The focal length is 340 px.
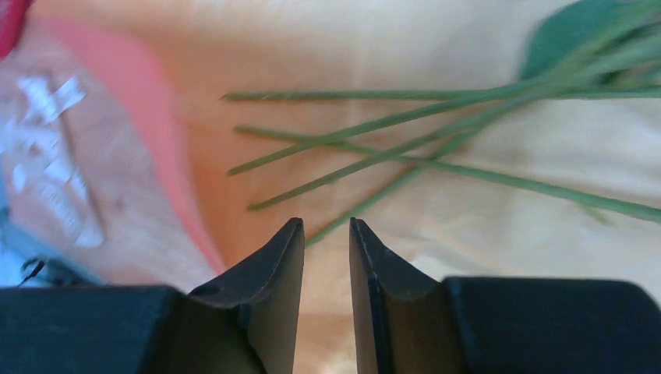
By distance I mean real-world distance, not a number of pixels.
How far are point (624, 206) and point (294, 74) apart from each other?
0.584 ft

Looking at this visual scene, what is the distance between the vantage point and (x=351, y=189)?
202mm

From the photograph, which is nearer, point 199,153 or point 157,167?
point 199,153

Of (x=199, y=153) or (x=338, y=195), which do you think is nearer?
(x=338, y=195)

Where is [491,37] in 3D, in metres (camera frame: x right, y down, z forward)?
(0.074, -0.067, 0.149)

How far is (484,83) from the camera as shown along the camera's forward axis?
15.4 centimetres

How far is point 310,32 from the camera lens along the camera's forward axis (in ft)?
0.65

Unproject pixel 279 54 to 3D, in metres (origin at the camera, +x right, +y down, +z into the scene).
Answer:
(-0.030, -0.083, 0.212)

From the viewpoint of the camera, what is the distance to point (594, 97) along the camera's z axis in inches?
5.28

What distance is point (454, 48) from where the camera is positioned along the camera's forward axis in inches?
6.22

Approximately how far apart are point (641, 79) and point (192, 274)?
0.33 metres

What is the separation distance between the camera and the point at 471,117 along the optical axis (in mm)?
159

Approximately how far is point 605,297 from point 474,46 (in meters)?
0.15

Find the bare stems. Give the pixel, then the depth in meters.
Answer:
(406, 148), 0.179 meters

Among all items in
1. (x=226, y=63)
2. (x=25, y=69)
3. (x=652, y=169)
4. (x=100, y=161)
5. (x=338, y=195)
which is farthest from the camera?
(x=25, y=69)

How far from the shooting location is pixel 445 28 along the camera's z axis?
15.8cm

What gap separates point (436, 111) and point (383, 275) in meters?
0.11

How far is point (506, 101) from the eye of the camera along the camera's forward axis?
0.490 feet
